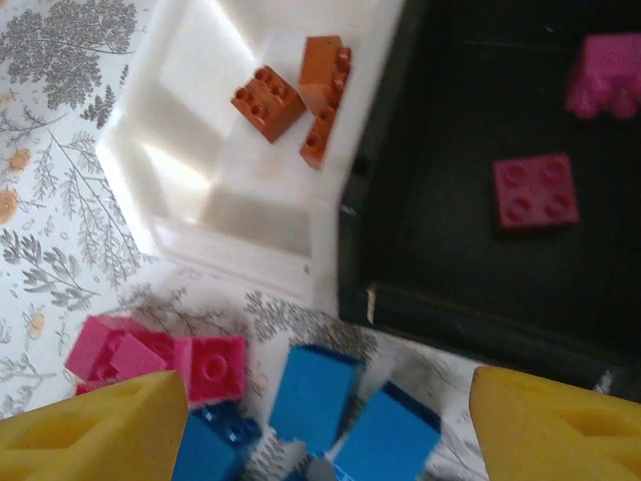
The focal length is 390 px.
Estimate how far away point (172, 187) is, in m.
0.221
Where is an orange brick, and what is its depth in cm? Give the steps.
Position in the image: (268, 100)
Opposite edges: (249, 82), (290, 124)
Apparent span = √((290 - 249)² + (124 - 82)²) = 59 px
Physical span ≈ 3.4 cm
Depth = focal length × physical span / apparent span = 390 × 3.4 / 59 = 22.5 cm
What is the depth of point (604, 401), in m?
0.071
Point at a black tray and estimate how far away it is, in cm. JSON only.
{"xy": [366, 252], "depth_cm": 15.6}
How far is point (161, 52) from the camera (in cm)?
19.2
